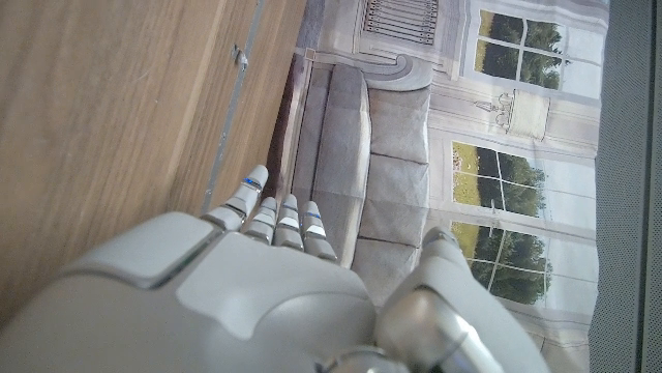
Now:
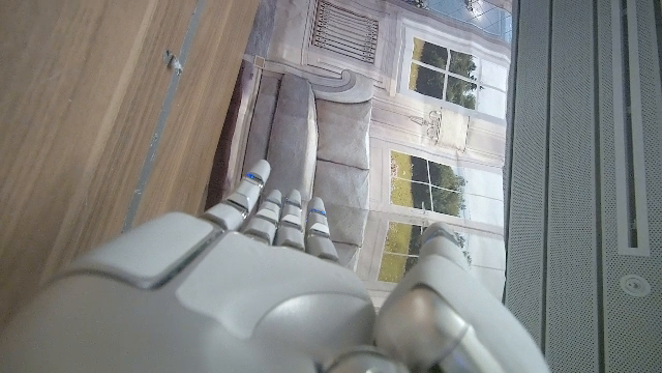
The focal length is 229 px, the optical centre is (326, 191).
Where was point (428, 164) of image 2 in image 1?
[498, 156]
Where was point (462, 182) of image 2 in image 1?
[541, 177]
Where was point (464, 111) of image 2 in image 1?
[545, 92]
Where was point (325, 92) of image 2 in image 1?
[378, 81]
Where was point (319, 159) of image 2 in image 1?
[372, 153]
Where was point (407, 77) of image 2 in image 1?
[472, 57]
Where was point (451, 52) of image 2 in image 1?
[528, 22]
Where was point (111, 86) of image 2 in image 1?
[189, 85]
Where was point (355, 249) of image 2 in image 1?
[412, 250]
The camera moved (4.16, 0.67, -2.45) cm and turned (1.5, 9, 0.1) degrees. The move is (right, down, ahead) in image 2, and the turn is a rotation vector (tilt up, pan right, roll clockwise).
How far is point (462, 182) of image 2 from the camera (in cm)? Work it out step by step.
Same point in image 1: (541, 177)
Lens distortion: small
Without the rotation = (541, 177) rotated by (-1.5, -9, -0.1) degrees = (481, 184)
Shift in x = 481 - 462 = 19 px
Pixels from centre = 481 - 326 = 155 px
Depth = (focal length × move right - pixels from centre × move ahead) / shift = (229 × 4.16 - 155 × (-2.45)) / 19 = (952.64 - (-379.75)) / 19 = 1332.39 / 19 = 70.1 cm
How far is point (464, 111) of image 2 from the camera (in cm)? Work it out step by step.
Same point in image 1: (545, 92)
Lens distortion: small, but non-square pixels can throw off triangulation
Depth ≈ 73.0 cm
